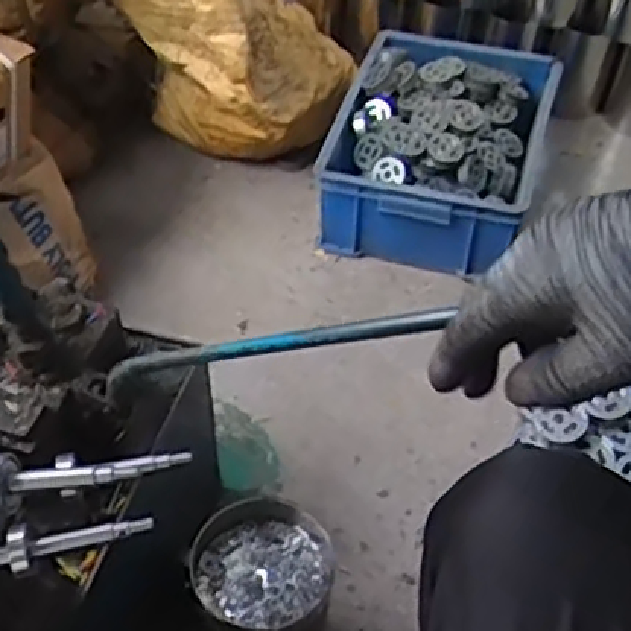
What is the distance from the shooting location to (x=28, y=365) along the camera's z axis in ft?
2.263

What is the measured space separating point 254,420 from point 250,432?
0.021 m

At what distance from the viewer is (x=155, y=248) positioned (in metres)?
1.386

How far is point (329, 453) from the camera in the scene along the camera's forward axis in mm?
1096

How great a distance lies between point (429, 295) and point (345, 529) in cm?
41.2

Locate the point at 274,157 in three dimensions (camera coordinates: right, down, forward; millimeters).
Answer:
(-69, -263, 1465)

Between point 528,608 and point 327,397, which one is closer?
point 528,608

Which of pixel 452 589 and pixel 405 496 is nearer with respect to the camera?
pixel 452 589

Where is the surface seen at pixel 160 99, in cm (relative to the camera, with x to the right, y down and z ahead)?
(-26.9, -37.3, 152.3)

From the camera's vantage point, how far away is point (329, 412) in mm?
1128

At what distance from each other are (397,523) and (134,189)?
28.02 inches

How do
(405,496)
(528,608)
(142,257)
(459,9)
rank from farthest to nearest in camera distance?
(459,9), (142,257), (405,496), (528,608)

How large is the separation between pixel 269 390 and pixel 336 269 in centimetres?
26.6

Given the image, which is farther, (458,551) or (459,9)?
(459,9)

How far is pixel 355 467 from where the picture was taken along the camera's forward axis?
109.0 centimetres

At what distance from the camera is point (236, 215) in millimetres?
1401

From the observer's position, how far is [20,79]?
1092mm

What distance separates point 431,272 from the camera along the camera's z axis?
129.2 centimetres

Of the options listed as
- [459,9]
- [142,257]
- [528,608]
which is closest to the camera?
[528,608]

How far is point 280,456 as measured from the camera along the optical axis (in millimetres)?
1121

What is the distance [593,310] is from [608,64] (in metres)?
1.311

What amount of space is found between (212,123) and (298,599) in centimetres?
84.0

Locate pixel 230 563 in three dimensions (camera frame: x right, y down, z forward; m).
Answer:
(-0.079, 0.230, 0.796)
